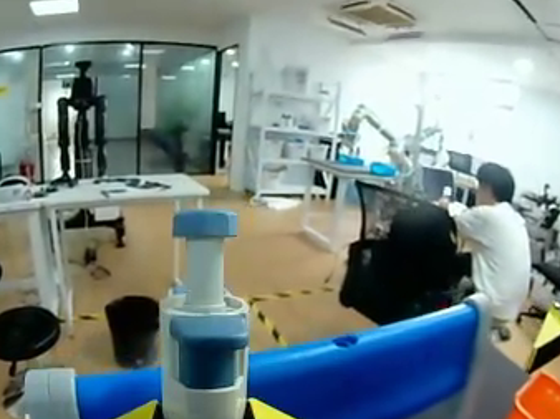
Q: Which object has the greater depth, the spot at pixel column 189, row 368 or the spot at pixel column 264, row 315?
A: That would be the spot at pixel column 264, row 315.
Q: Please verify whether the lens is less than 2.2m from the spot at pixel column 48, row 290.
A: Yes.
Q: Okay, the spot at pixel column 448, row 396 versus the spot at pixel column 98, row 20: which one's closer to the camera?
A: The spot at pixel column 448, row 396, by the look of it.
